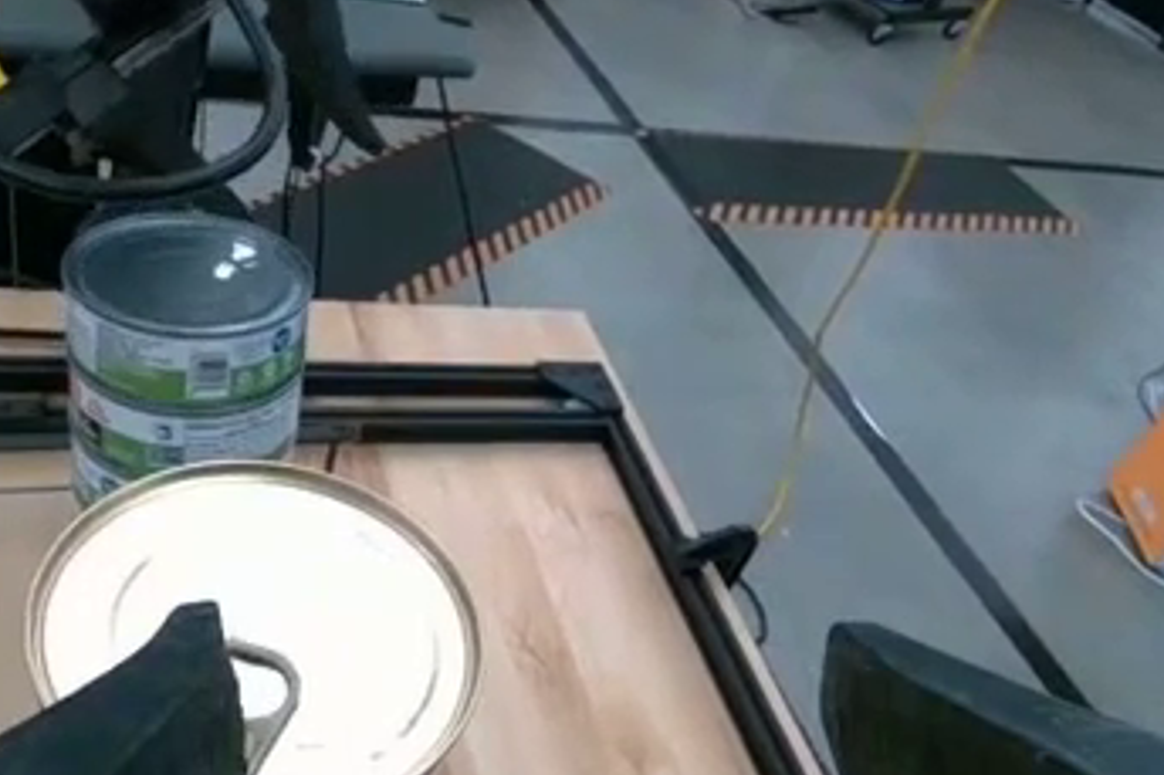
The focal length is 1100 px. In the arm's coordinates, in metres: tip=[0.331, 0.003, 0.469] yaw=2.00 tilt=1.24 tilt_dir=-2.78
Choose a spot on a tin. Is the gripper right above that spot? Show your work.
Tin: pixel (269, 539)
Going straight down, the gripper lands: below the picture
Offset right in the picture ≈ -0.034 m
Offset up in the picture ≈ 0.092 m
Picture right, in the arm's axes = (cos(yaw), sin(yaw)) = (cos(2.00), sin(2.00)) = (-0.416, 0.909)
Picture up, in the arm's axes = (-sin(yaw), cos(yaw)) = (-0.909, -0.416)
Move = offset right × picture right + offset up × picture up = -0.034 × (-0.416, 0.909) + 0.092 × (-0.909, -0.416) = (-0.069, -0.069) m
Target = tip + move = (0.331, 0.003) + (-0.069, -0.069) = (0.262, -0.066) m
Length of the move = √((-0.069)² + (-0.069)²) = 0.098 m
Lined up (within 0.02 m)? 0.098 ≥ 0.02, so no
